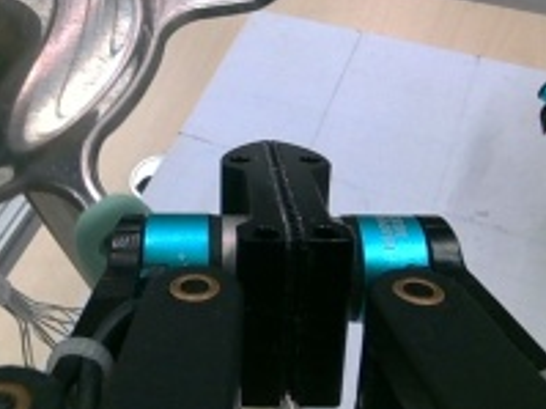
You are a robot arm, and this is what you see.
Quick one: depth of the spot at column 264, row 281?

0.087 metres.

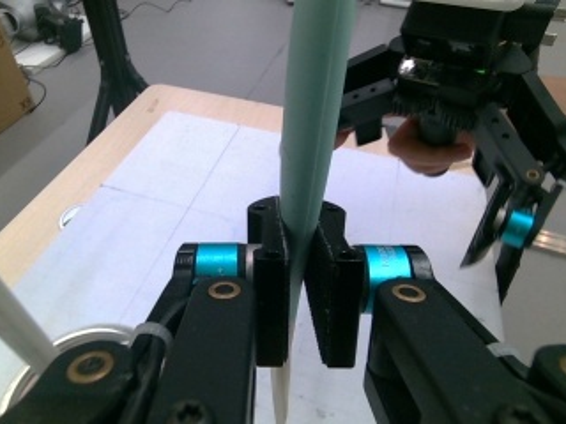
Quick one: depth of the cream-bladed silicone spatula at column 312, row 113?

0.076 metres.

